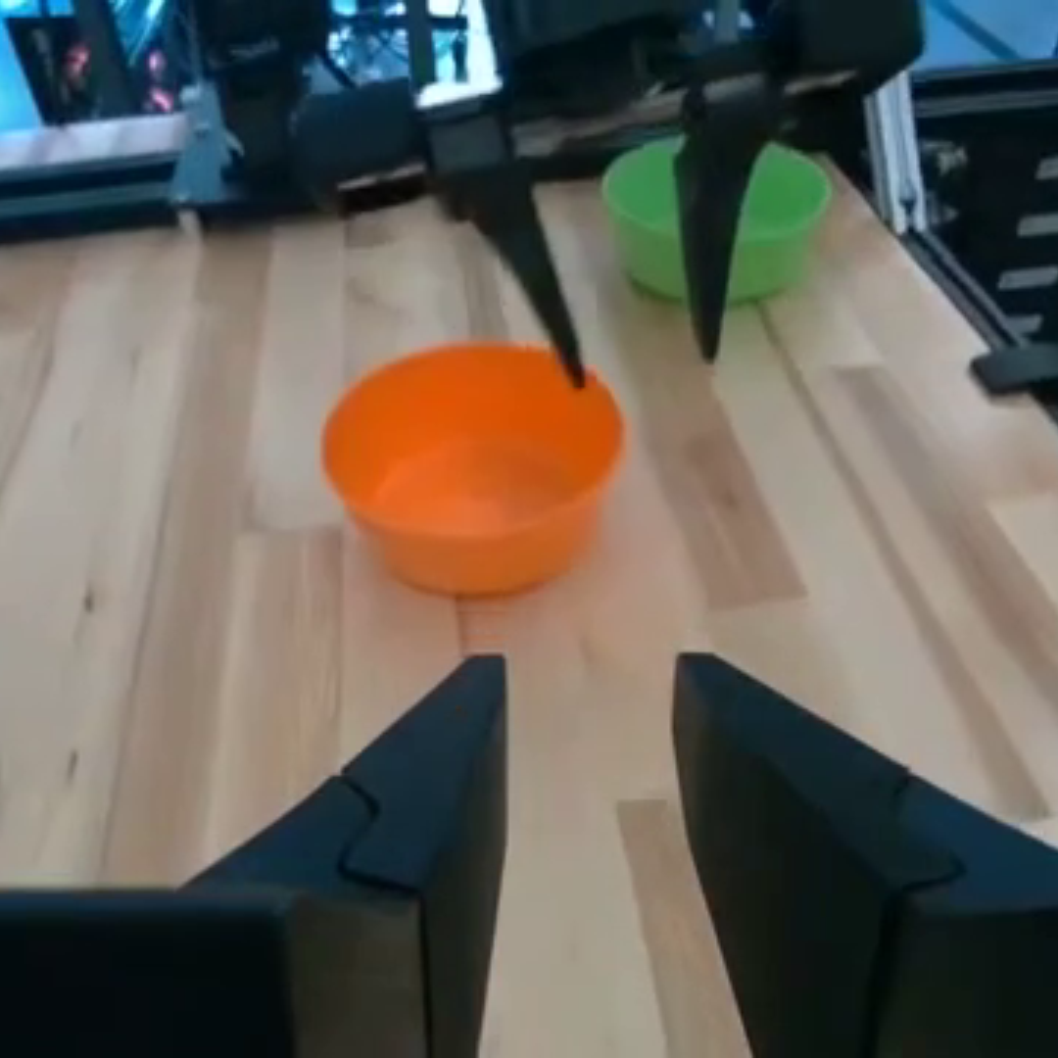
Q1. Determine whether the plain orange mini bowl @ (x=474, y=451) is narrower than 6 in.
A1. Yes.

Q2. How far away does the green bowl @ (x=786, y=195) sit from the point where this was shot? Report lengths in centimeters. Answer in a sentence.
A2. The green bowl @ (x=786, y=195) appears at a camera distance of 53 cm.

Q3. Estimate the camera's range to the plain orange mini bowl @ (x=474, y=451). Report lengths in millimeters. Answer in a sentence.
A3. In camera coordinates, the plain orange mini bowl @ (x=474, y=451) has a depth of 428 mm.

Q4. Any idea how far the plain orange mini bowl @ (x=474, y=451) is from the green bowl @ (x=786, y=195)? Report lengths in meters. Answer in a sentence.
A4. Between the plain orange mini bowl @ (x=474, y=451) and the green bowl @ (x=786, y=195), the distance is 0.25 m.

